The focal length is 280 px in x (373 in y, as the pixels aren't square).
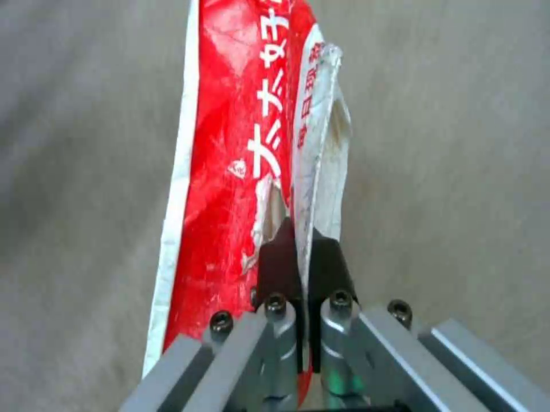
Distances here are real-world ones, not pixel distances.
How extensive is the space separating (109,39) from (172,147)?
0.218 meters

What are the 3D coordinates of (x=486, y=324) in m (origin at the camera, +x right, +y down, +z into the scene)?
(0.156, 0.067, 0.207)

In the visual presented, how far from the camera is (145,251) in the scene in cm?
27.5

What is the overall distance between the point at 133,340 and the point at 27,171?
0.237 metres

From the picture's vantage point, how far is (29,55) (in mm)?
439

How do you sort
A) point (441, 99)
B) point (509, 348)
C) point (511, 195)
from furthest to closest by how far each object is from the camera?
point (441, 99)
point (511, 195)
point (509, 348)

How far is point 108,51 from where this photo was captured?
41.2cm

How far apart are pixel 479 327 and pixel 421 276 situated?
0.046 m

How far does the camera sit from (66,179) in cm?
32.7

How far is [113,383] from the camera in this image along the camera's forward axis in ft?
0.760

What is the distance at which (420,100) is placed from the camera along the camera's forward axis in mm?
292

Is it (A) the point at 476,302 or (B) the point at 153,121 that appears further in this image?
(B) the point at 153,121

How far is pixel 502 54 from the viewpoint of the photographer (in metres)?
0.297

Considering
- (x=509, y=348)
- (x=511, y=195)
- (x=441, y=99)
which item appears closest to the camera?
(x=509, y=348)

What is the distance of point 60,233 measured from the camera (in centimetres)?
29.9

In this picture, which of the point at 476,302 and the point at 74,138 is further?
the point at 74,138

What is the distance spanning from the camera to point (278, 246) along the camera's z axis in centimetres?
12.0

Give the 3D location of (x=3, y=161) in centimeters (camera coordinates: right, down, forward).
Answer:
(-34.4, -4.0, 35.6)

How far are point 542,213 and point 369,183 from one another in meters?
0.137

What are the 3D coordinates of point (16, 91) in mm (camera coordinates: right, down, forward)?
(-377, -123, 409)

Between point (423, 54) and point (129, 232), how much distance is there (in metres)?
0.349

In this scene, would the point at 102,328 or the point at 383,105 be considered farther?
the point at 383,105

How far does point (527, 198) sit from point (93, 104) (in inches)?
19.09
